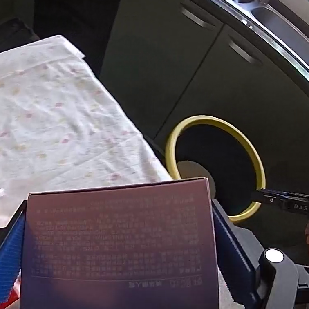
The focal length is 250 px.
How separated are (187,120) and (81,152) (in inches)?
9.81

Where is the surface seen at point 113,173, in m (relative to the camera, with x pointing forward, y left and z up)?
(0.342, 0.055, -0.026)

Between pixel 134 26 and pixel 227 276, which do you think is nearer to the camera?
pixel 227 276

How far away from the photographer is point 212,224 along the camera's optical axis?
0.09 meters

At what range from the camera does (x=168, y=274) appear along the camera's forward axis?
3.20 inches

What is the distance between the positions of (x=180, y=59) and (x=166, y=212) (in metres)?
0.83

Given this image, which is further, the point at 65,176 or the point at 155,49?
the point at 155,49

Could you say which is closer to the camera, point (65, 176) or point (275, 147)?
point (65, 176)

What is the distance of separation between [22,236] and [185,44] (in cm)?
83.2

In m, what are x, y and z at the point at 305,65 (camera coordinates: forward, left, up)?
(0.636, -0.472, 0.256)

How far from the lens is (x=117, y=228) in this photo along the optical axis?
0.09 metres

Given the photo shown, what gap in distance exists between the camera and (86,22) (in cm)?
100.2

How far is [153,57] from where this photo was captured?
91.1 centimetres

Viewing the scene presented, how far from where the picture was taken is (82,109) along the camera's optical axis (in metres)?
0.38

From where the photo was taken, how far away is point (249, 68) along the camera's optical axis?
70.6cm

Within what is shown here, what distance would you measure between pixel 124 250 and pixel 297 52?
1.08 m

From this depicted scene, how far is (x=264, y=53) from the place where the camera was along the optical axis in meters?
0.64

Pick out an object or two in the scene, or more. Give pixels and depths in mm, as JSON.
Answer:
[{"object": "purple box", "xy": [119, 248], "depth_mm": 87}]
